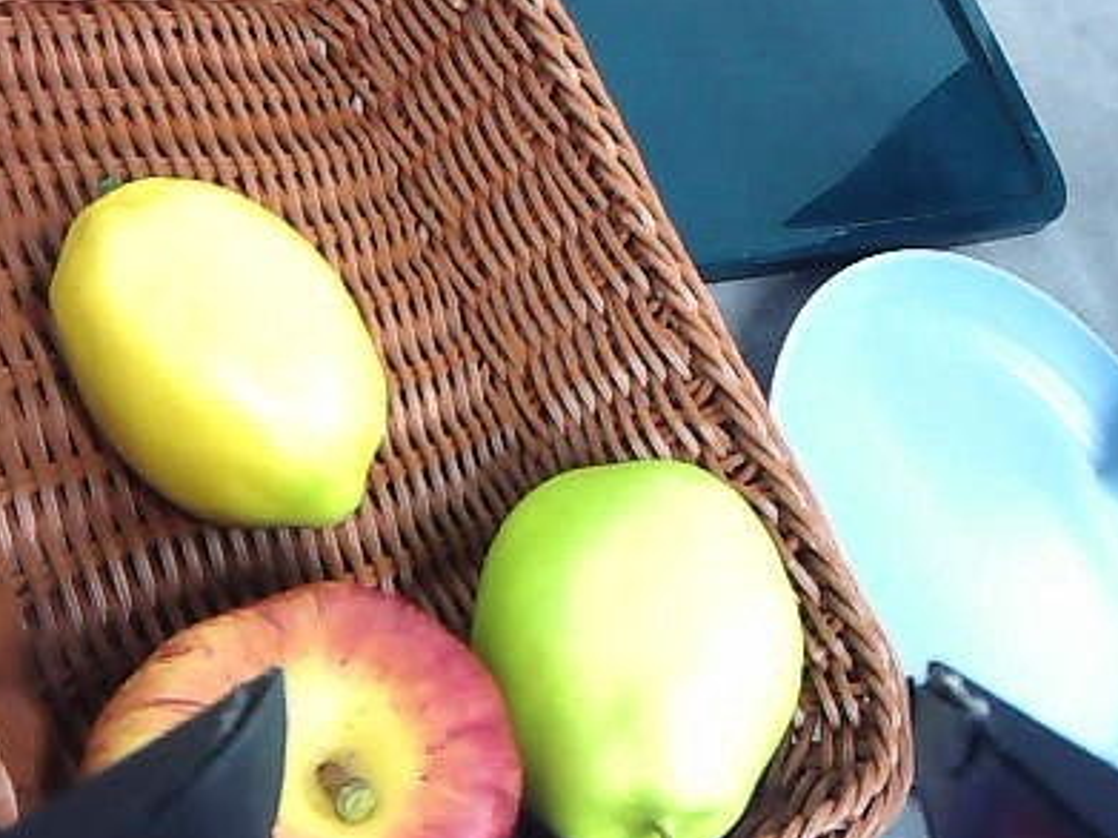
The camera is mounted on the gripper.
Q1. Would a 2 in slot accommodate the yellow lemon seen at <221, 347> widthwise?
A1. no

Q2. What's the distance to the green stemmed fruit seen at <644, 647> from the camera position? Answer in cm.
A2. 24.7 cm, roughly.

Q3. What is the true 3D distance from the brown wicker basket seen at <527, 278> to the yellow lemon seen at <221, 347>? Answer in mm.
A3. Somewhere around 102 mm.

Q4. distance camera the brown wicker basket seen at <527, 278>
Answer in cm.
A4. 33.5 cm, roughly.

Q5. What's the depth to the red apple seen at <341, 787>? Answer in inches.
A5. 8.4 in.

